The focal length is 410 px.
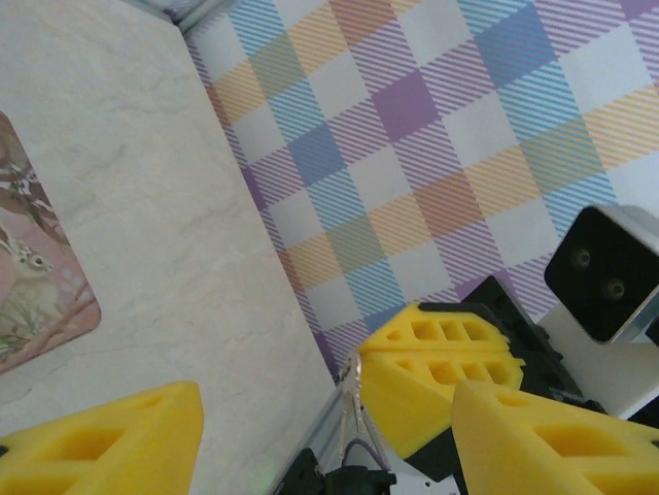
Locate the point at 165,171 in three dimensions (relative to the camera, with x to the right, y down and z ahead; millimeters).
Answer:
(-214, -104, 545)

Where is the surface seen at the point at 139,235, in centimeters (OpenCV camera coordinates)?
(-21.4, -1.5, 46.8)

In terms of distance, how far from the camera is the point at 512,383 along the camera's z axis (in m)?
0.147

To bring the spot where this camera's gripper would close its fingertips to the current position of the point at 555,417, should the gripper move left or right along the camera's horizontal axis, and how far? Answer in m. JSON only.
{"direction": "right", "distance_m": 0.040}

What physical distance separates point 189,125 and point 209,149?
1.83 inches

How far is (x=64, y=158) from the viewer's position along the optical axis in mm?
418

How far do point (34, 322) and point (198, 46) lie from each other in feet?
2.239

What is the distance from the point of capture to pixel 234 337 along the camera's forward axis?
544mm

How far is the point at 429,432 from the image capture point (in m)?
0.136

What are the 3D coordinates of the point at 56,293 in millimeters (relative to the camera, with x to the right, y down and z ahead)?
(-184, 31, 275)

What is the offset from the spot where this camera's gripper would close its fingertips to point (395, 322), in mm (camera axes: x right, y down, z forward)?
(27, -7, 63)

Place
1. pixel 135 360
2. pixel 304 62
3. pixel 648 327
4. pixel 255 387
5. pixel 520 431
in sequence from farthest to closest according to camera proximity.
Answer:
pixel 304 62
pixel 255 387
pixel 135 360
pixel 648 327
pixel 520 431

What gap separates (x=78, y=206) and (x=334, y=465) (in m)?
0.514

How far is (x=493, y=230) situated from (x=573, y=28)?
0.998ft

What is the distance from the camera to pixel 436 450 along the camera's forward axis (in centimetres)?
14.2

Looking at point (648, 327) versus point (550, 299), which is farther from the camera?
point (550, 299)

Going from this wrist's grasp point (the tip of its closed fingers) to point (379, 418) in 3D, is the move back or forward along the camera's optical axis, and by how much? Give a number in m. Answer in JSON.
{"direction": "forward", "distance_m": 0.051}

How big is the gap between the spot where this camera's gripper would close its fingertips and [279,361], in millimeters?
539

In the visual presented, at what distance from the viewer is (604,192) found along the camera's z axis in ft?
1.925

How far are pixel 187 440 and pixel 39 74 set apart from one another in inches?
19.58

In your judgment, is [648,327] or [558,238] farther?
[558,238]

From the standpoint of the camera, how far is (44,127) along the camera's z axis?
1.349ft

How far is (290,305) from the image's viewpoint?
69.9 cm

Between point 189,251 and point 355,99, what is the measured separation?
1.250ft

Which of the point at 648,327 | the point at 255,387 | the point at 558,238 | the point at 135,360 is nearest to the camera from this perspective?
the point at 648,327

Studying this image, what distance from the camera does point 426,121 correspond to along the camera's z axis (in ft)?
2.149
